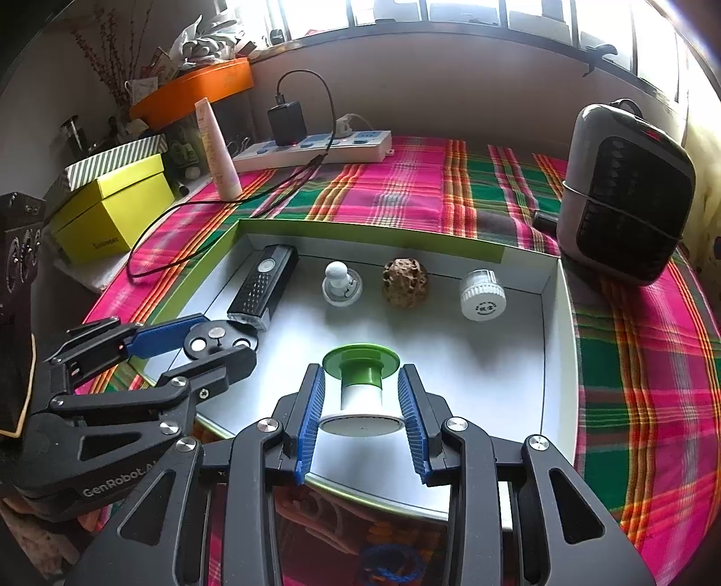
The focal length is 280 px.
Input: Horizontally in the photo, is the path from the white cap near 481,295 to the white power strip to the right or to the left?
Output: left
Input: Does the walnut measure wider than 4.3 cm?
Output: No.
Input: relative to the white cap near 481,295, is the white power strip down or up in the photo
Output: up
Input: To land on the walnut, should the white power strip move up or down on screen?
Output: down
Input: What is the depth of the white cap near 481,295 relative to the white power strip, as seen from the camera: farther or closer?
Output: closer
